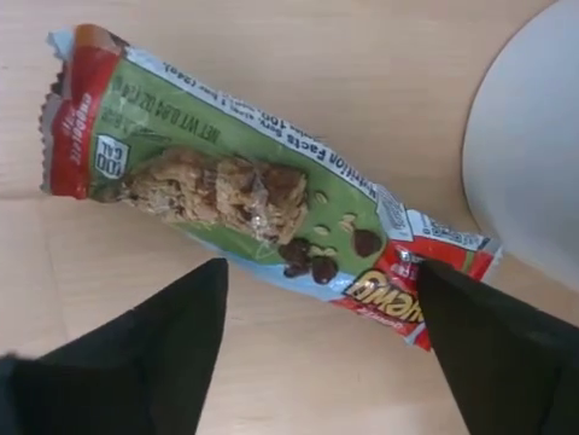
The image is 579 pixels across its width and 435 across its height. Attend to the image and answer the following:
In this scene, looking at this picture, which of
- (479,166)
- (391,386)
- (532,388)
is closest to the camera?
(532,388)

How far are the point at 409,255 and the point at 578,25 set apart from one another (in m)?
0.075

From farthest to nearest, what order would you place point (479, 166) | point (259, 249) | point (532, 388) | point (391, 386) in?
point (391, 386)
point (479, 166)
point (259, 249)
point (532, 388)

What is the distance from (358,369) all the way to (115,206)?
101 millimetres

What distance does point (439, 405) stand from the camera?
0.515 feet

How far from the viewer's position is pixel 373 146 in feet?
0.395

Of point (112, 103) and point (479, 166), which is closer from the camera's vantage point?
point (112, 103)

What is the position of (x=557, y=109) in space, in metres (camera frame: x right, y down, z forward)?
(0.067, -0.027, 0.095)

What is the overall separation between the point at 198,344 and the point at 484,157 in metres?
0.100

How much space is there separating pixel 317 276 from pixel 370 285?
0.054 feet

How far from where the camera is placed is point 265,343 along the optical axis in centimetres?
13.3

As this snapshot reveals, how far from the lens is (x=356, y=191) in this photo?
104mm

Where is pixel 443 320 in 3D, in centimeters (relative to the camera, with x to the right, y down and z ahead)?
(3.6, 2.4, 9.1)

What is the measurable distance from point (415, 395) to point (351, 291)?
0.074 meters

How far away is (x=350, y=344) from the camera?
5.50 inches

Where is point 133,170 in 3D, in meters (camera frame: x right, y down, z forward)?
(-0.035, -0.011, 0.088)

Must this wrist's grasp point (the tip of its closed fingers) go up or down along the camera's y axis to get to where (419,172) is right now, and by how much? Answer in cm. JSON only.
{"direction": "up", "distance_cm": 3.3}

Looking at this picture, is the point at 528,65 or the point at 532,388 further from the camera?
the point at 528,65

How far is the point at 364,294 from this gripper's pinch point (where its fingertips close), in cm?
1.1

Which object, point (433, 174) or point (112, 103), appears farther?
point (433, 174)

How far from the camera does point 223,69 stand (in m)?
0.106

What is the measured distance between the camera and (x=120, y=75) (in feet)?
0.264

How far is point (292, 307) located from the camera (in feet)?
0.428

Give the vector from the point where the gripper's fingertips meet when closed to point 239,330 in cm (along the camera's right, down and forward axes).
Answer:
(-2.8, 1.9, 2.0)

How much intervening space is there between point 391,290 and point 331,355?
42 mm

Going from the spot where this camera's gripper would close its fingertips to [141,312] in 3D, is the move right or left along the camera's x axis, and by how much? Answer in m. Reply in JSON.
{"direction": "left", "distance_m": 0.039}

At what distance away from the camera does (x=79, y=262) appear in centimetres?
11.3
